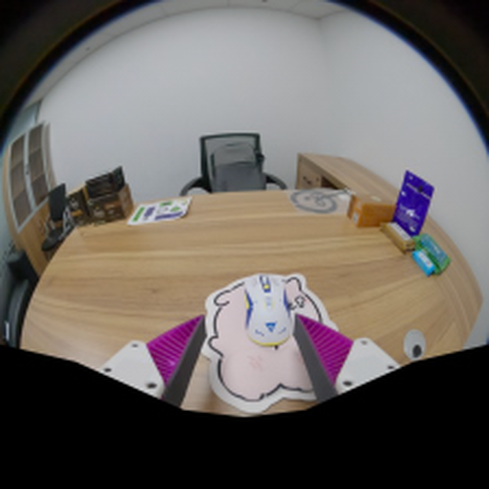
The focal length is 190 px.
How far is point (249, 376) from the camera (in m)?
0.191
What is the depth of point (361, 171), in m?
1.016
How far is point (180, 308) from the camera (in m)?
0.290
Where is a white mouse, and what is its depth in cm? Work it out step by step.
Location: (269, 319)
Edges: (247, 311), (289, 311)
Apparent size = 289 − 247 = 42 px
Actual size ≈ 5.7 cm
Distance from the camera = focal length × actual size ÷ apparent size = 190 × 5.7 ÷ 42 = 25.8 cm
